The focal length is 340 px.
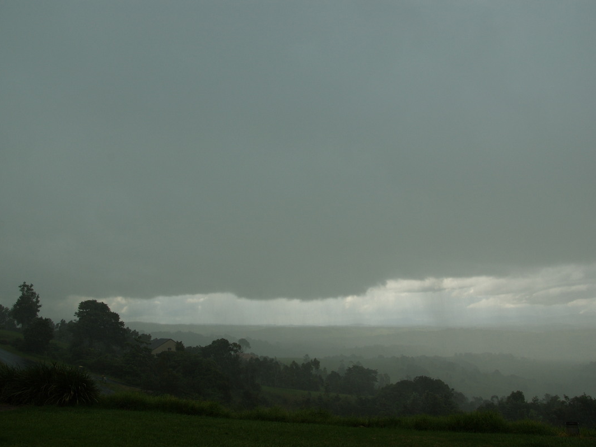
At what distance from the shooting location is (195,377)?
215ft

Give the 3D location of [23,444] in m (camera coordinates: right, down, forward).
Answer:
(-7.74, 6.25, 9.80)

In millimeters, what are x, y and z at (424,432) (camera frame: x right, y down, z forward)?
(5377, 8889, 14202)

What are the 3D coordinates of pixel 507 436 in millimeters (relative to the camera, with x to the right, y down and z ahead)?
(8032, 8159, 12701)

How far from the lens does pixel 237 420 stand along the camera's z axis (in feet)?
52.1

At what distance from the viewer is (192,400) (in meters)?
18.1

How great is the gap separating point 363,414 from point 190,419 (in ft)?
200

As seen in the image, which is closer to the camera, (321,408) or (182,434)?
(182,434)

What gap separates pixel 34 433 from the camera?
11.1 m

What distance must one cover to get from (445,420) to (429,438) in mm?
3462

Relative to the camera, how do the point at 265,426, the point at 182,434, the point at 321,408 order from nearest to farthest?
the point at 182,434
the point at 265,426
the point at 321,408

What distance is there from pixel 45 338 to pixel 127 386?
24382mm

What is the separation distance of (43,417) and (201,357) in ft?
229

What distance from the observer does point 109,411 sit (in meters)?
15.8

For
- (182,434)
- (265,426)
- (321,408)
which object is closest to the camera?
(182,434)

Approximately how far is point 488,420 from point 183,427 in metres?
12.9

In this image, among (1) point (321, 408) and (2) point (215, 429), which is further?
(1) point (321, 408)

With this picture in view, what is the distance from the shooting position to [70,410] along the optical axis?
50.3 ft

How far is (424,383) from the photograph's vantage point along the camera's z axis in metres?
78.0

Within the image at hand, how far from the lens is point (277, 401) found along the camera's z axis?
79.8 m

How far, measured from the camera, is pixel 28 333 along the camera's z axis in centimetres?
6801

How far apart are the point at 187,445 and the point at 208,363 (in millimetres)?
65234

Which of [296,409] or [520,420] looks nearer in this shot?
[520,420]
